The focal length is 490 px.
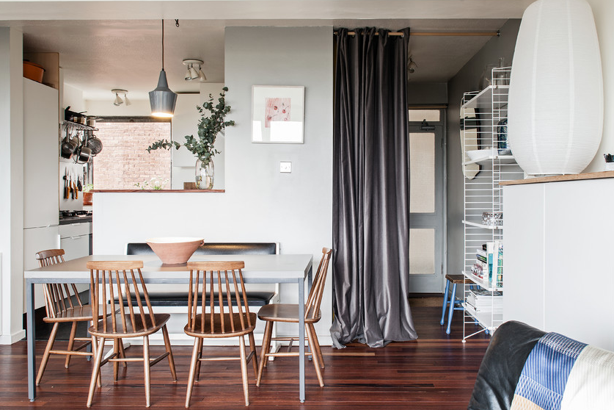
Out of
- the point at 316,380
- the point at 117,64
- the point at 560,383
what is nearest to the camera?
the point at 560,383

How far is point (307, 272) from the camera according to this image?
303cm

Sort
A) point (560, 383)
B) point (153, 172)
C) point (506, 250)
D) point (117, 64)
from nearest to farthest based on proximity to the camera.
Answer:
point (560, 383), point (506, 250), point (117, 64), point (153, 172)

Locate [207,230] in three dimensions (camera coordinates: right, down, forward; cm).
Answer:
(-81, 21, 399)

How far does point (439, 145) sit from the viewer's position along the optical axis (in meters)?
5.90

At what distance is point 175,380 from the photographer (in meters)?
3.08

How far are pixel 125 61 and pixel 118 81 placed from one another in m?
0.99

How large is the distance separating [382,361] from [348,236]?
1022mm

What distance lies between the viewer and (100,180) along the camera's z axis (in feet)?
25.1

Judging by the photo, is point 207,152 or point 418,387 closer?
point 418,387

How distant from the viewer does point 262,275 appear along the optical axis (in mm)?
2795

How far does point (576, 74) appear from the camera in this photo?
2.32 m

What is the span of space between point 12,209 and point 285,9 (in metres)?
2.82

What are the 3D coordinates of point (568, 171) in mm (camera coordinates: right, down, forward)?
(1258, -161, 2401)

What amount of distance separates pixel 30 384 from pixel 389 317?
2541 mm

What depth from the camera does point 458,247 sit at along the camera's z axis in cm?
535

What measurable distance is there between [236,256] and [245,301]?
831 mm

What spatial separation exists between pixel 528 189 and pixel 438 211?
3.65 meters

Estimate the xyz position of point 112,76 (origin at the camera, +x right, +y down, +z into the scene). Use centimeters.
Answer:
(-239, -157, 601)

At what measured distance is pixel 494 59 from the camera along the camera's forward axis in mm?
4276

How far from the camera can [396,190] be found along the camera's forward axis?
4.06m

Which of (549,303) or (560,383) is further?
(549,303)

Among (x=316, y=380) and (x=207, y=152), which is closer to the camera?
(x=316, y=380)
